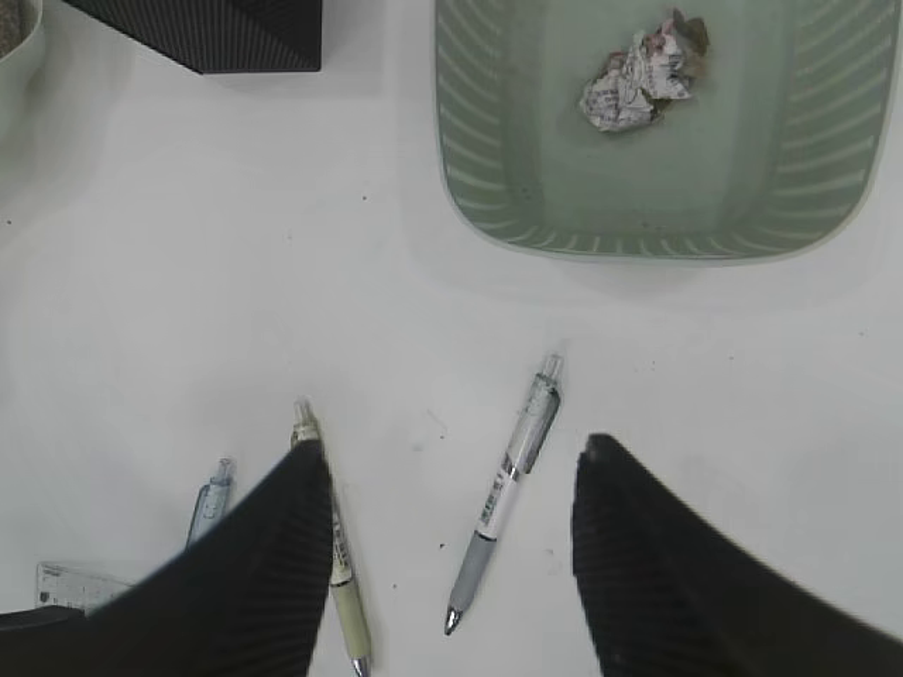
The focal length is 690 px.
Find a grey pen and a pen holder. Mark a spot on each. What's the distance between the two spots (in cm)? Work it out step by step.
Grey pen: at (543, 401), depth ≈ 33.4 cm
Pen holder: at (215, 35), depth ≈ 30.6 cm
Difference in the image plane ≈ 22.1 cm
Depth difference = 33.4 - 30.6 = 2.8 cm
Straight-line distance = √(difference in the image plane² + depth difference²) = √(22.1² + 2.8²) = 22.3 cm
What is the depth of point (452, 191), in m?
0.26
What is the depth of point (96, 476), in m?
0.40
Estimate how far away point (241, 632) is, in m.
0.07
